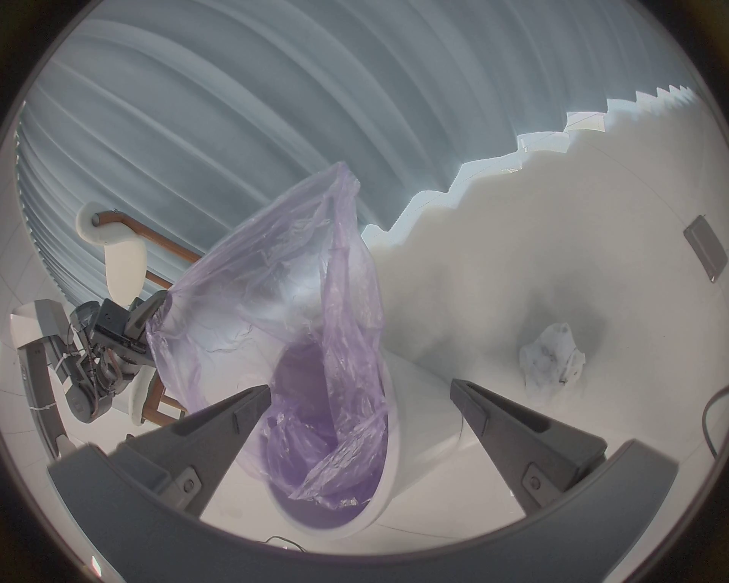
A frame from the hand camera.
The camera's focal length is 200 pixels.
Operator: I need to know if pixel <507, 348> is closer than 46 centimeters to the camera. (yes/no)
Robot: yes
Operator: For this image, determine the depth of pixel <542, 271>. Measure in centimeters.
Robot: Its depth is about 30.3 centimeters.
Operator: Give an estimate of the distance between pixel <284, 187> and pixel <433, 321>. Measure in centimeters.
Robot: Approximately 53.8 centimeters.
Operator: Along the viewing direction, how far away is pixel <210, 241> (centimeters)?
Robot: The depth is 63.3 centimeters.
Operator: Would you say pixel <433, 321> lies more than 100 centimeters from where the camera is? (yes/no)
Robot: no
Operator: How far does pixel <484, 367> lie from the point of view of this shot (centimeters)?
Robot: Depth: 31.2 centimeters.
